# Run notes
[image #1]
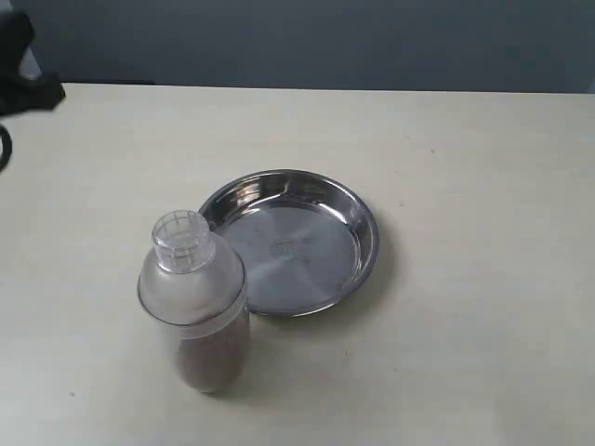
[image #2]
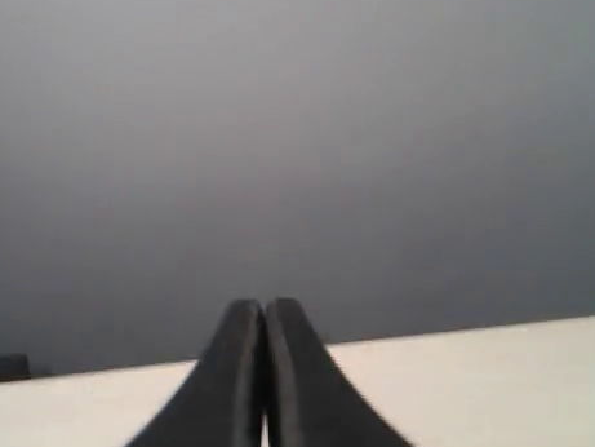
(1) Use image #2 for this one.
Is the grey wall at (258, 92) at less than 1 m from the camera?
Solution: yes
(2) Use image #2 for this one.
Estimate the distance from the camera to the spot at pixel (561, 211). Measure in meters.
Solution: ~1.05 m
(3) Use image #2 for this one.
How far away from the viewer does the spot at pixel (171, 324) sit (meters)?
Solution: ~0.96 m
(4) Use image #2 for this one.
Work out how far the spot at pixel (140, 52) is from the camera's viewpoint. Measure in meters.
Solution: ~0.79 m
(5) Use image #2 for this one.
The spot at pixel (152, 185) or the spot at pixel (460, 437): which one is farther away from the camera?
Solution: the spot at pixel (152, 185)
